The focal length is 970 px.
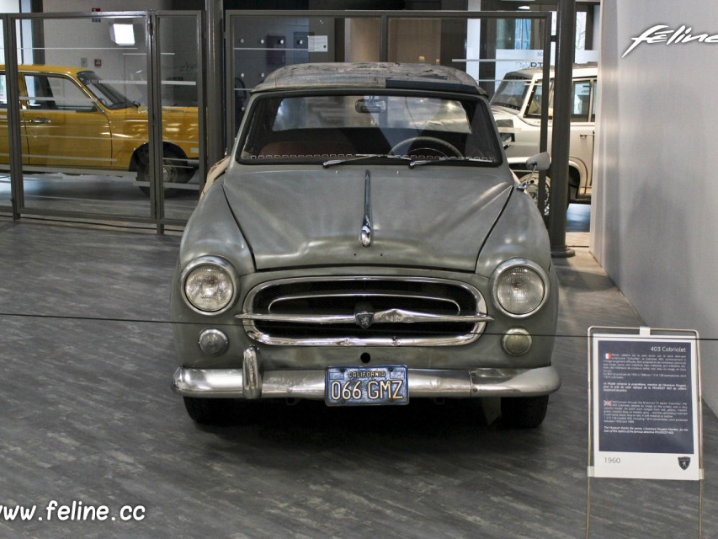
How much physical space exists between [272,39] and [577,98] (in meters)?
3.64

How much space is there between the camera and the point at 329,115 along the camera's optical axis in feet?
17.9

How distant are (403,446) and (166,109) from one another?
7.92 metres

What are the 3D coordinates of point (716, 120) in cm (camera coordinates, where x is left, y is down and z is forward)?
(-188, -78, 507)

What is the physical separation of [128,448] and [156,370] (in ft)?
4.23

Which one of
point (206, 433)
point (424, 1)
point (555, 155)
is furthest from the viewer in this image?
point (424, 1)

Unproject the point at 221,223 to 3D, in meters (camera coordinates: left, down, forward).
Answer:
(0.63, -0.21, 4.48)

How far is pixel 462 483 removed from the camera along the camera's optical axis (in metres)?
4.09

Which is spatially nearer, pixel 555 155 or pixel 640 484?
pixel 640 484

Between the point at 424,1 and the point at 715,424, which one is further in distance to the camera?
the point at 424,1

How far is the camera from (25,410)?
16.5ft

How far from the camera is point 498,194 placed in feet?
15.8

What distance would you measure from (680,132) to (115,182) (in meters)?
8.16

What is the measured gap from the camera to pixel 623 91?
8329 millimetres

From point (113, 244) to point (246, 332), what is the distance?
21.7 feet

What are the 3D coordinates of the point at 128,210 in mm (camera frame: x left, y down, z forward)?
(2953, -760, 12426)

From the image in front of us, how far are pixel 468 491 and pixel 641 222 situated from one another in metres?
3.85

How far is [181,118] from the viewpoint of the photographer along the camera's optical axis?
11569mm

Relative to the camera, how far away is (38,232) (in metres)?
11.2

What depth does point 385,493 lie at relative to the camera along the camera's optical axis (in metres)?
4.00

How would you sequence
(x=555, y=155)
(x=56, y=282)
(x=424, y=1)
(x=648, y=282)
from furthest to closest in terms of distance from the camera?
1. (x=424, y=1)
2. (x=555, y=155)
3. (x=56, y=282)
4. (x=648, y=282)

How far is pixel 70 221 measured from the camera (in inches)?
479

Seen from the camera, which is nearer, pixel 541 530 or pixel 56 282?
pixel 541 530
